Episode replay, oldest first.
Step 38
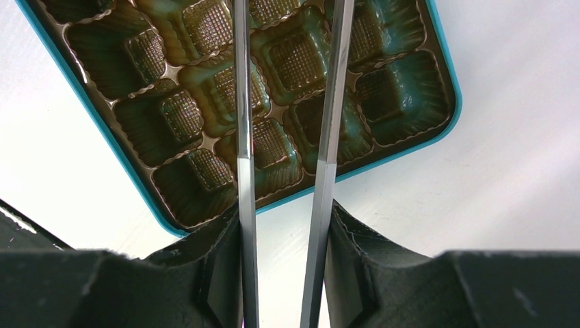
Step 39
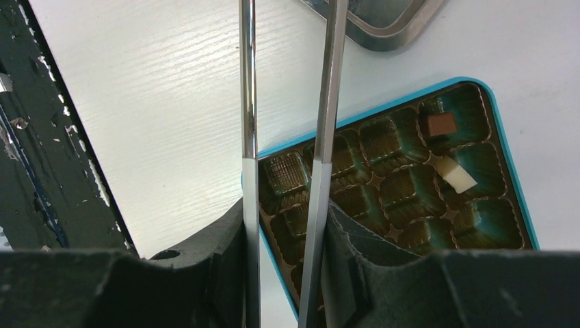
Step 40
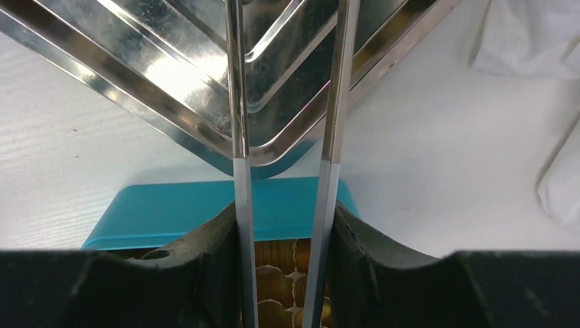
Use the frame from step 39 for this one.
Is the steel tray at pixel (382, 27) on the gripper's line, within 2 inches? No
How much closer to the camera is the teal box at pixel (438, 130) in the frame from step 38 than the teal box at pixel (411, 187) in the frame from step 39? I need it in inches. 2.9
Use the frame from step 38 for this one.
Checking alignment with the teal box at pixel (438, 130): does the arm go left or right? right
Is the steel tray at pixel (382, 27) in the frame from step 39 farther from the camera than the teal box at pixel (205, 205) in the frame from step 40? Yes
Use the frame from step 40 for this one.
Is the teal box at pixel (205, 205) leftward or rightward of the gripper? left
